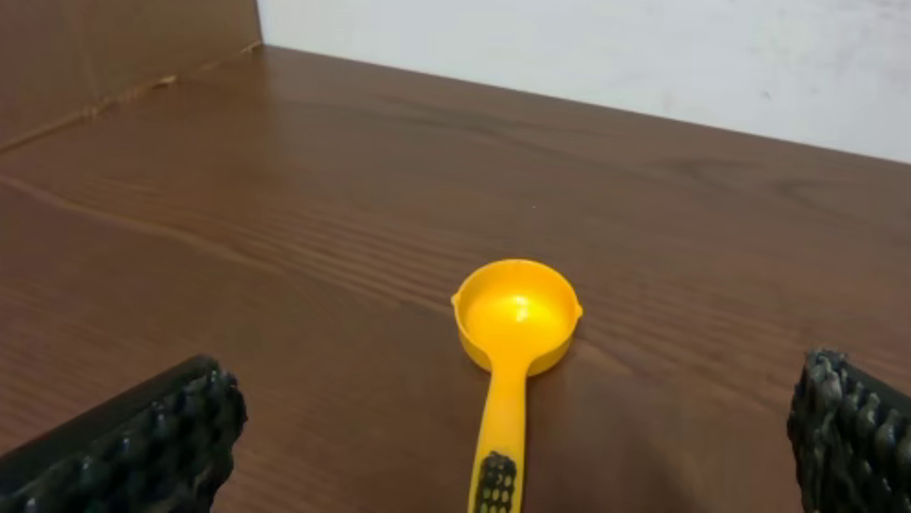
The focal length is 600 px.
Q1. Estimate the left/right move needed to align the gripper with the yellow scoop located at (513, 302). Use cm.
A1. left 0.3 cm

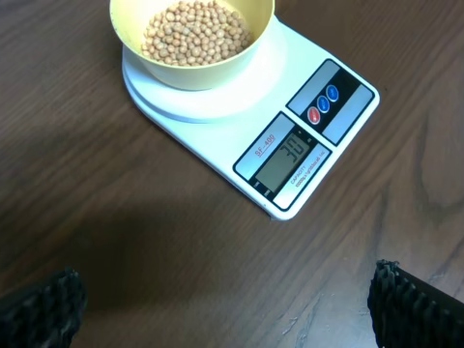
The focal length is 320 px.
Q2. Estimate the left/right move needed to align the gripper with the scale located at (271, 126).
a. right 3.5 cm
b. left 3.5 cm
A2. a.

